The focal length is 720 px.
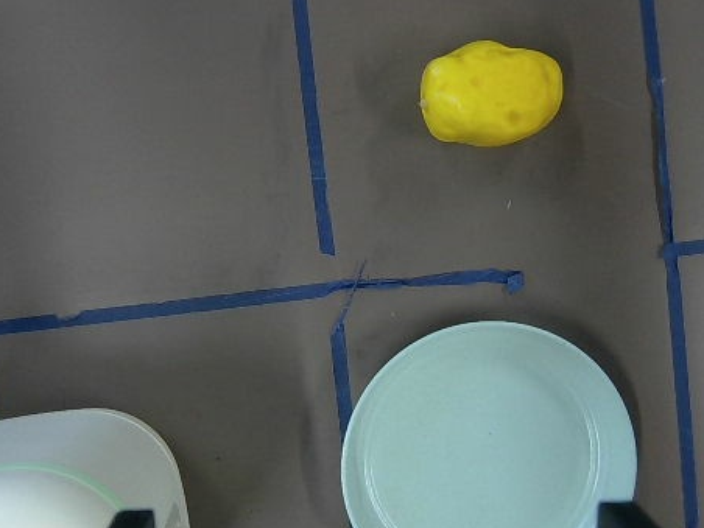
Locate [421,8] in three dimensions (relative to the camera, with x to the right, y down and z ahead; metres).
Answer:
(0.047, -0.175, 0.494)

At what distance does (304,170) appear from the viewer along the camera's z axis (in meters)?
0.496

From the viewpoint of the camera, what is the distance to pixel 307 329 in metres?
0.504

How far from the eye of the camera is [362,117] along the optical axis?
0.496m

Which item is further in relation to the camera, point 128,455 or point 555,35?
point 555,35

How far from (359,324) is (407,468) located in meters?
0.105

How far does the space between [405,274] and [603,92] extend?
0.187 m

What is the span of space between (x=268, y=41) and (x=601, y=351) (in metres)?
0.318

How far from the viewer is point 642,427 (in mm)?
522

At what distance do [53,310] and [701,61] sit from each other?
483mm

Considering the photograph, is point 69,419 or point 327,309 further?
point 327,309

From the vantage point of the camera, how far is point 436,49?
1.628 ft

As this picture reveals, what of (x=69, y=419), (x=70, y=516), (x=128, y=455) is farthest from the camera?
(x=69, y=419)

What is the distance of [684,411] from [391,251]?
0.785ft

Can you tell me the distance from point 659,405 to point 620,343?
53 millimetres

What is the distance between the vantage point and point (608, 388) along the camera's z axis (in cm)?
49.8

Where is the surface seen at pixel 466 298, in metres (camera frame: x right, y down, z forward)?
(0.080, 0.024, 0.509)

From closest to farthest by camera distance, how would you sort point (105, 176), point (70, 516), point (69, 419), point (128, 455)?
point (70, 516)
point (128, 455)
point (69, 419)
point (105, 176)

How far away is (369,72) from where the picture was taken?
49.4cm

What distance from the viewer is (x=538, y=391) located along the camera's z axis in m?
0.507

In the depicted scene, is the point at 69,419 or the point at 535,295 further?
the point at 535,295

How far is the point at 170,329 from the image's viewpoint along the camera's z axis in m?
0.497

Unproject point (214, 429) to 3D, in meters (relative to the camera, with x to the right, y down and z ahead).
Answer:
(-0.097, 0.116, 0.504)
